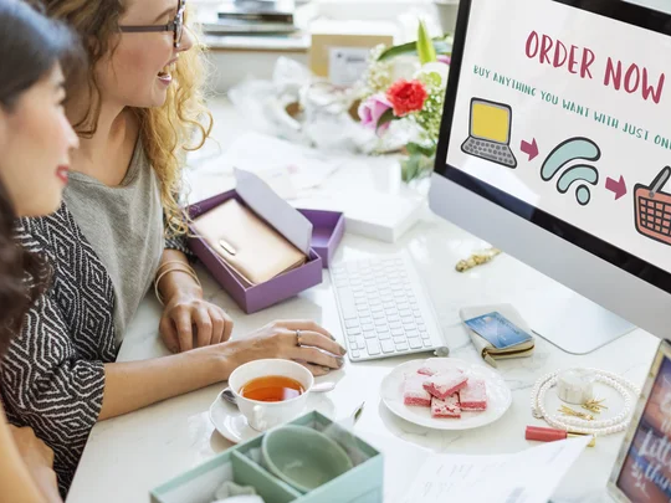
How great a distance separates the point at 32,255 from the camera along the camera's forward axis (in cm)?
109

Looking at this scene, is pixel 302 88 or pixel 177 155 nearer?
pixel 177 155

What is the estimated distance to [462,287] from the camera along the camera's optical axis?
4.92ft

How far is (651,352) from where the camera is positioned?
1.31m

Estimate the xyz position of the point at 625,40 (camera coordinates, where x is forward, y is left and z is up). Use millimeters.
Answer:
(1147, -381, 277)

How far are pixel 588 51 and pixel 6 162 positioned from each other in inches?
30.7

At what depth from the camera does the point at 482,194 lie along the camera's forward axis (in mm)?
1409

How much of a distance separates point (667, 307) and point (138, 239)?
83cm

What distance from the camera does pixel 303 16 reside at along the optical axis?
8.35 ft

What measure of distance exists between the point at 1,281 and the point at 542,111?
799mm

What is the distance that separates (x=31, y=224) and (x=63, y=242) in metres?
0.06

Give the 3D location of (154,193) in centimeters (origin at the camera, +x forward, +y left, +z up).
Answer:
(154, 32, 10)

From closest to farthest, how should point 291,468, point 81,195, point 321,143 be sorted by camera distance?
point 291,468 → point 81,195 → point 321,143

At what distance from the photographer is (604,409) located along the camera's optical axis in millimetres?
1179

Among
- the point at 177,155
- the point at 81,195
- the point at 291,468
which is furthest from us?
the point at 177,155

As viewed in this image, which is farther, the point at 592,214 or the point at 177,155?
the point at 177,155

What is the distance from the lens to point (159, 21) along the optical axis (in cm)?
133

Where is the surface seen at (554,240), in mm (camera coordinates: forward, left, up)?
(1298, -326, 17)

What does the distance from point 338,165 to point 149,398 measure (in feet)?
3.04

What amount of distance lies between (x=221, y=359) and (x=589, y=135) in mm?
605

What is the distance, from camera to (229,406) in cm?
117

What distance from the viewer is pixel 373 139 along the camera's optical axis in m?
2.06
